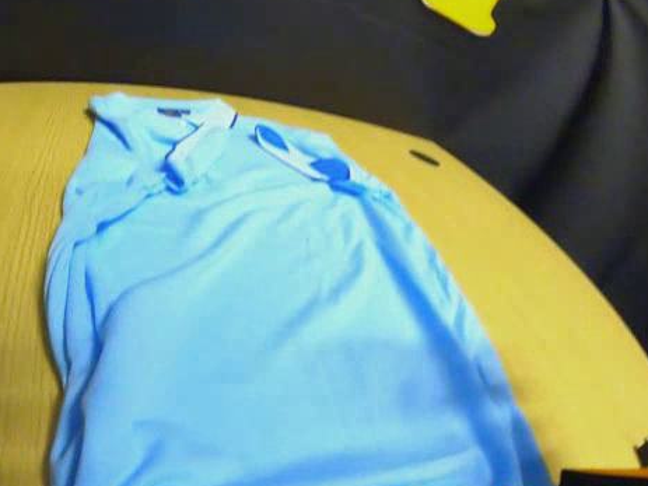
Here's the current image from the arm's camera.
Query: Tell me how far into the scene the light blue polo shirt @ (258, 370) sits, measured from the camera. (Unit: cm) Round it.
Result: 20
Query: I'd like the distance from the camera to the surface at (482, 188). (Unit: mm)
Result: 715
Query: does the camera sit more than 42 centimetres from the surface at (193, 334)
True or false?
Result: False
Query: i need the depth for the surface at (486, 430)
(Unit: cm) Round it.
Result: 23
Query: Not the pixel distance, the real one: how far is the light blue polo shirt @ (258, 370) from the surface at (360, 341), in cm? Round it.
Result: 7
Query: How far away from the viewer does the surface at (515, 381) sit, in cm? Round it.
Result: 29
